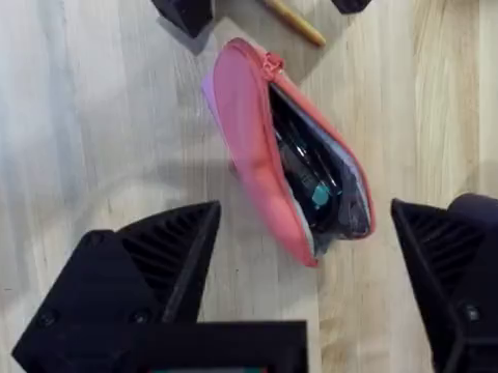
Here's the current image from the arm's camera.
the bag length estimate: 0.220 m
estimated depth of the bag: 0.400 m
